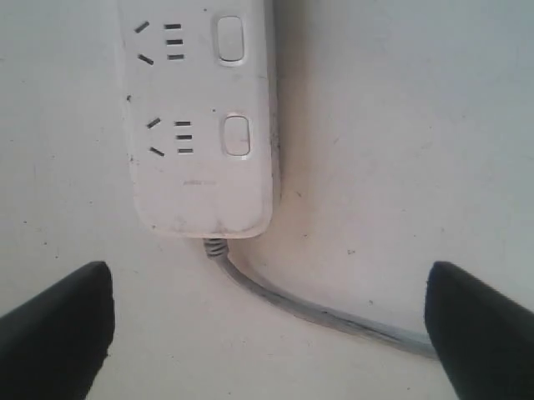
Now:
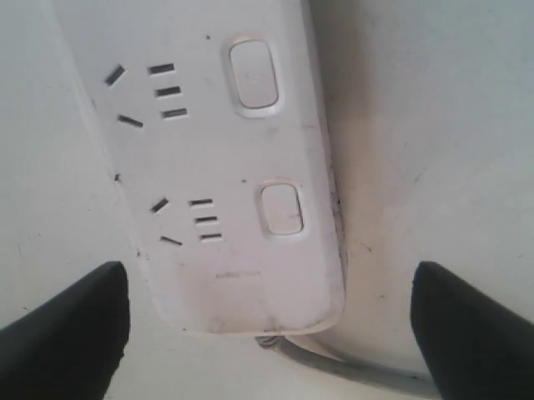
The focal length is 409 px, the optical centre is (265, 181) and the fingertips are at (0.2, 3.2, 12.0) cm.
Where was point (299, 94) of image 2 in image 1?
[257, 56]
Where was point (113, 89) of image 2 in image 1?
[139, 36]
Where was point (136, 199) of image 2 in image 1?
[138, 115]
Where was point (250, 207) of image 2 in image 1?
[215, 131]
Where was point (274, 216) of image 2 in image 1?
[231, 140]
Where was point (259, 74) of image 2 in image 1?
[234, 38]
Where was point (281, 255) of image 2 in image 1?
[232, 170]
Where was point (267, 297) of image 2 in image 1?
[218, 203]
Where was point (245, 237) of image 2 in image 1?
[209, 154]
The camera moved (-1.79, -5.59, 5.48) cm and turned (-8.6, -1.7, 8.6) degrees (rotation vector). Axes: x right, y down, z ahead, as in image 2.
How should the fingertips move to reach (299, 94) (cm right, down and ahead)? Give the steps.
Match in image 1: (257, 56)
Lens distortion: small
Corrected for the turn = (257, 56) rotated by (8.6, 1.7, -8.6) degrees = (245, -13)
Shift in y = -13 - 94 = -107 px
Pixels from centre = -13 - 181 = -194 px
Depth = (focal length * move down - pixels from centre * move ahead) / shift = (409 * (-5.59) - (-194) * 5.48) / (-107) = (-2286.31 - (-1063.12)) / (-107) = -1223.19 / (-107) = 11.4 cm
Right of the camera = (x - centre x) * depth / focal length = (299 - 265) * 11.4 / 409 = 0.9 cm
Down from the camera = (y - centre y) * depth / focal length = (94 - 181) * 11.4 / 409 = -2.4 cm
Offset = (right, down, depth) - fingertips = (0.9, -2.4, 11.4) - (0.2, 3.2, 12.0) = (0.7, -5.6, -0.6) cm
Between the fingers? no
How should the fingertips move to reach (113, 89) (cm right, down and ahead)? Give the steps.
Match in image 1: (139, 36)
Lens distortion: small
Corrected for the turn = (139, 36) rotated by (8.6, 1.7, -8.6) degrees = (119, -14)
Shift in y = -14 - 89 = -103 px
Pixels from centre = -14 - 181 = -195 px
Depth = (focal length * move down - pixels from centre * move ahead) / shift = (409 * (-5.59) - (-195) * 5.48) / (-103) = (-2286.31 - (-1068.6)) / (-103) = -1217.71 / (-103) = 11.8 cm
Right of the camera = (x - centre x) * depth / focal length = (113 - 265) * 11.8 / 409 = -4.4 cm
Down from the camera = (y - centre y) * depth / focal length = (89 - 181) * 11.8 / 409 = -2.7 cm
Offset = (right, down, depth) - fingertips = (-4.4, -2.7, 11.8) - (0.2, 3.2, 12.0) = (-4.6, -5.9, -0.2) cm
Between the fingers? no
